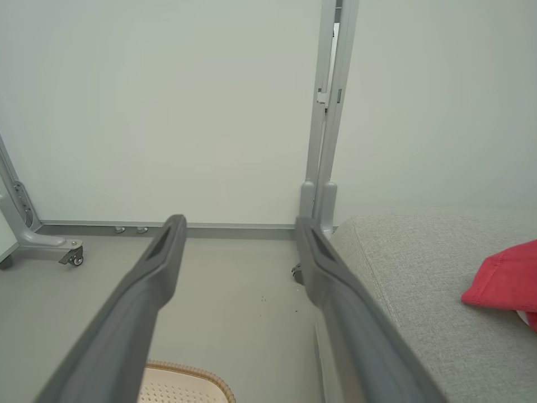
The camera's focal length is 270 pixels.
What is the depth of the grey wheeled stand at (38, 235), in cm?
79.9
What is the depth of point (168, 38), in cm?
67.7
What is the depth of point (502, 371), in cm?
22.2
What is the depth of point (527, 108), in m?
0.663
